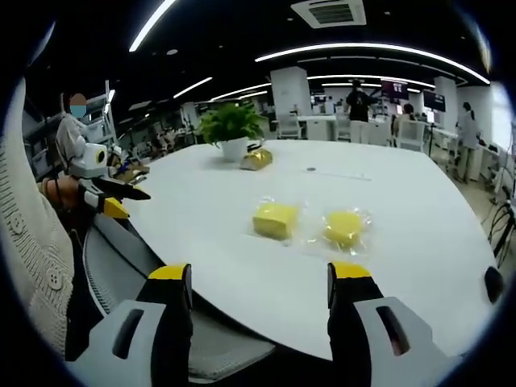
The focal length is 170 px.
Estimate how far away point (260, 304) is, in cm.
22.4
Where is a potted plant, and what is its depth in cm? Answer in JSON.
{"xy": [228, 125], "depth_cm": 74.7}
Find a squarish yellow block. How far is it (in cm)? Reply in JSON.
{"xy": [275, 221], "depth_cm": 36.1}
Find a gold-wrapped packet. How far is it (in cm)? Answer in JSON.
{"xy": [256, 159], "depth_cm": 76.1}
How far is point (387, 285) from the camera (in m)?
0.19
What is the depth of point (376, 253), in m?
0.26
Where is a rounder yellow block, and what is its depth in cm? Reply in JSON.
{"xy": [343, 230], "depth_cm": 29.5}
